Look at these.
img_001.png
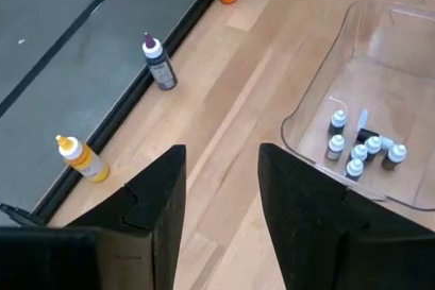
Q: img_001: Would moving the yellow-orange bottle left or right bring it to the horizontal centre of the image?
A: right
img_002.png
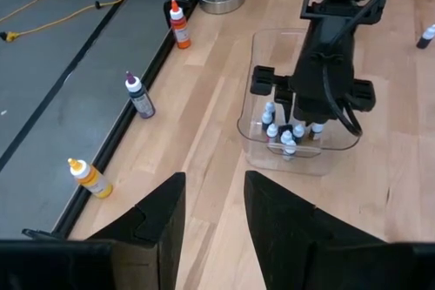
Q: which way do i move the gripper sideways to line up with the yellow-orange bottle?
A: left
